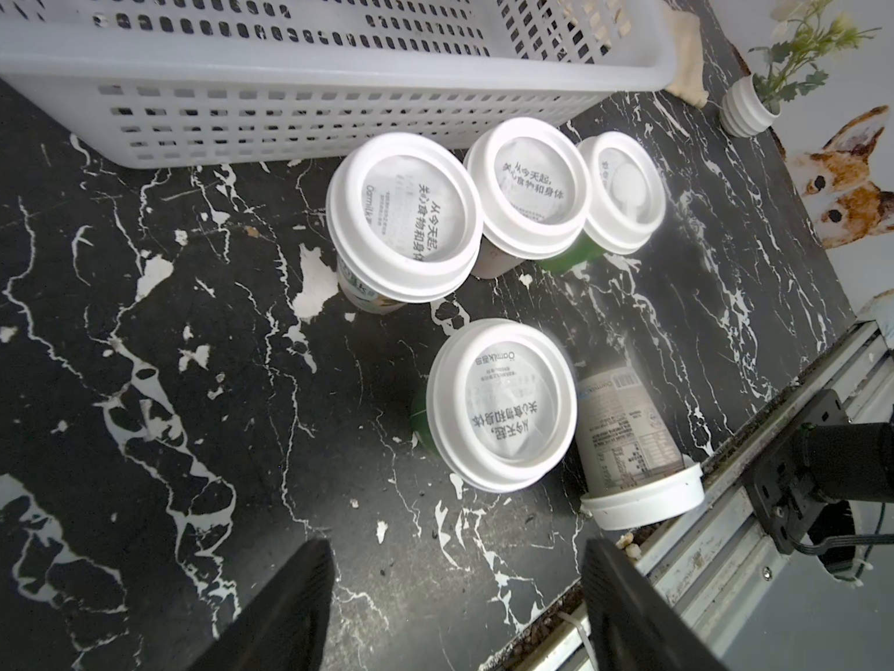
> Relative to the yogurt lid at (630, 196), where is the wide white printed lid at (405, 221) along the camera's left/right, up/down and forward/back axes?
left by 13.2 cm, down by 3.5 cm, back by 7.2 cm
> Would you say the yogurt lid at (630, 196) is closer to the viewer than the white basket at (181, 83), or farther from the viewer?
farther
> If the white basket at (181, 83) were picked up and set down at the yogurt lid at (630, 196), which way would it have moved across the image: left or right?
right
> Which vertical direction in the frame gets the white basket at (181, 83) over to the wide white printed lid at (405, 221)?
down
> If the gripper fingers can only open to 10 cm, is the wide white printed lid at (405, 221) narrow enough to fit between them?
yes
